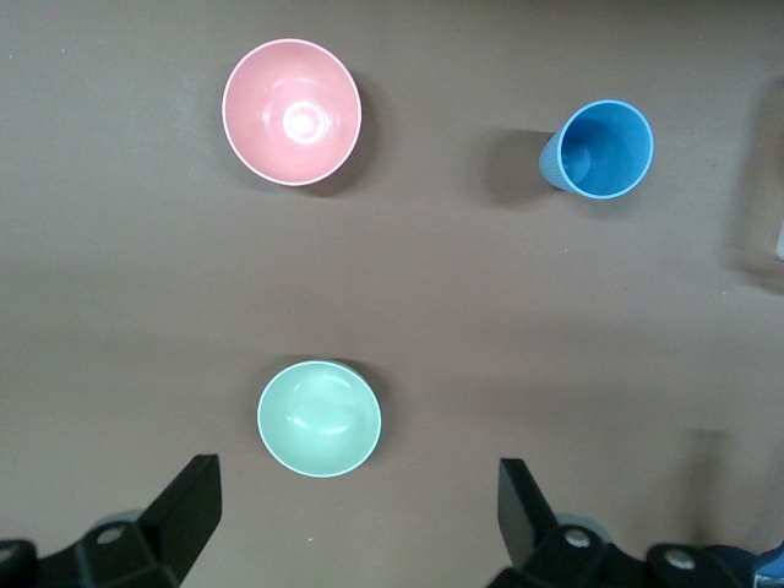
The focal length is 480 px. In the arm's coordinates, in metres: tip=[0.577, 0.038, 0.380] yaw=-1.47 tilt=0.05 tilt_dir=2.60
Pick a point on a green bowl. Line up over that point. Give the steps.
Green bowl: at (320, 413)
Where the gripper would land: (391, 296)
Offset right in the picture ≈ -0.087 m
Offset up in the picture ≈ -0.140 m
Picture right, in the arm's axes = (cos(yaw), sin(yaw)) = (cos(-1.47), sin(-1.47)) = (0.101, -0.995)
Picture up, in the arm's axes = (-sin(yaw), cos(yaw)) = (0.995, 0.101)
Move = offset right × picture right + offset up × picture up = -0.087 × (0.101, -0.995) + (-0.140) × (0.995, 0.101) = (-0.148, 0.072) m
New position = tip + move = (0.577, 0.038) + (-0.148, 0.072) = (0.429, 0.110) m
Length of the move = √((-0.148)² + 0.072²) = 0.165 m
Lined up before moving (within 0.02 m)? 0.165 ≥ 0.02, so no
